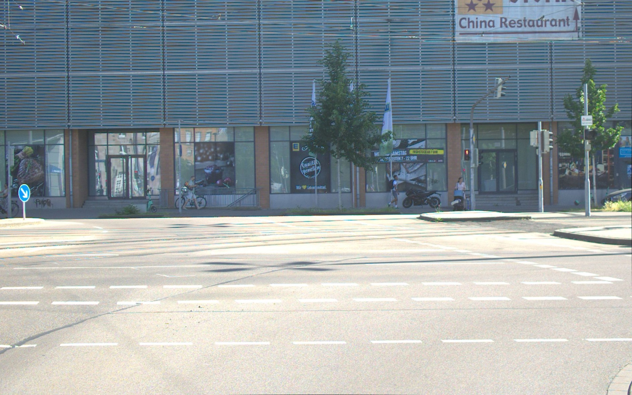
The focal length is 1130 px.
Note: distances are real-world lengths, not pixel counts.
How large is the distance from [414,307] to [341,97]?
4187 centimetres

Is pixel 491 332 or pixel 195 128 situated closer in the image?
pixel 491 332

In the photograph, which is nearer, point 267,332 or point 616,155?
point 267,332

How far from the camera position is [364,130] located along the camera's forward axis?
53711mm

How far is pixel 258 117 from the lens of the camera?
62626 millimetres

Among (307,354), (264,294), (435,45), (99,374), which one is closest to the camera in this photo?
(99,374)

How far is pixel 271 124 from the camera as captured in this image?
207 ft

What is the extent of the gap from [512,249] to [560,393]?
1391 cm

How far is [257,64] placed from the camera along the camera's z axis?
6262 cm

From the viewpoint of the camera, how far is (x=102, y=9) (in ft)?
206

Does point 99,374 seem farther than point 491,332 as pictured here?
No

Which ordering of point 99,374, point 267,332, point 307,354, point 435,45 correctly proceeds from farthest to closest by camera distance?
1. point 435,45
2. point 267,332
3. point 307,354
4. point 99,374

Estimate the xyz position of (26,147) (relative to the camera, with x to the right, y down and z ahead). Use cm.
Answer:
(-1397, -220, 5476)

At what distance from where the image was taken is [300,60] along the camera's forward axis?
205ft

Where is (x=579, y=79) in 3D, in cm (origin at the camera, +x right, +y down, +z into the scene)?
(1458, -623, 6194)

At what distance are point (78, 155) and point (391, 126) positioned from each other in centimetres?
1769

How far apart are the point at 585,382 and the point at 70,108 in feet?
187

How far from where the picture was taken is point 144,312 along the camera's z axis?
12.3m

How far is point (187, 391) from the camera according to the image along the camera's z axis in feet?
26.3

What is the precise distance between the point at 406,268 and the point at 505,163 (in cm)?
4829

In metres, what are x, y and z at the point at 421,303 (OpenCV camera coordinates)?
(1.25, 1.28, 13.17)

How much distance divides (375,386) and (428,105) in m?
54.6

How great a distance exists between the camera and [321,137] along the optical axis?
2146 inches
